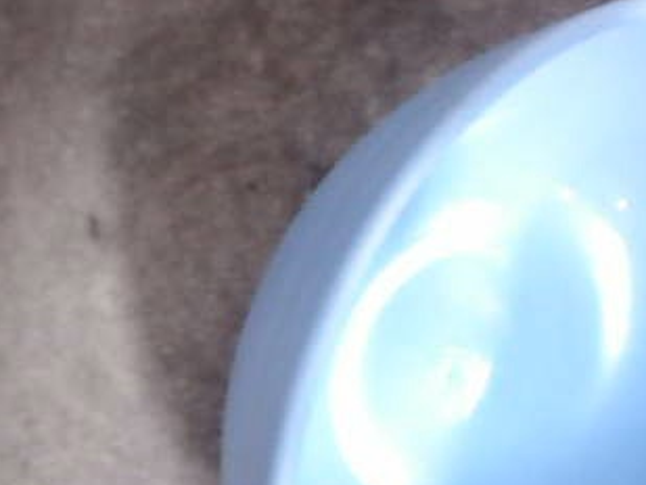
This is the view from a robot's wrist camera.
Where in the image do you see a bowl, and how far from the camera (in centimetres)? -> (596, 394), 20.0 cm
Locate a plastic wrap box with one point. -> Not in view
